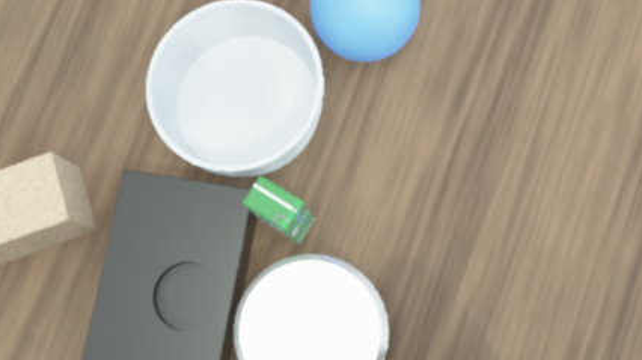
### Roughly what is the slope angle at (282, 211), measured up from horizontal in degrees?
1 degree

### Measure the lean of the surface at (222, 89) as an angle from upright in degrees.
90 degrees

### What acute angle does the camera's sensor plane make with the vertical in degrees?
77 degrees

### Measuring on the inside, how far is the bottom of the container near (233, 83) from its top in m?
0.04 m

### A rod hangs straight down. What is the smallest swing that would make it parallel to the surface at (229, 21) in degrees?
8 degrees

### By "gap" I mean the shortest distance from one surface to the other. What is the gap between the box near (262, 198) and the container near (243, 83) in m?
0.01 m

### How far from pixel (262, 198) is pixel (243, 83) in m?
0.10 m

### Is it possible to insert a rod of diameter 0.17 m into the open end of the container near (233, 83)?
No

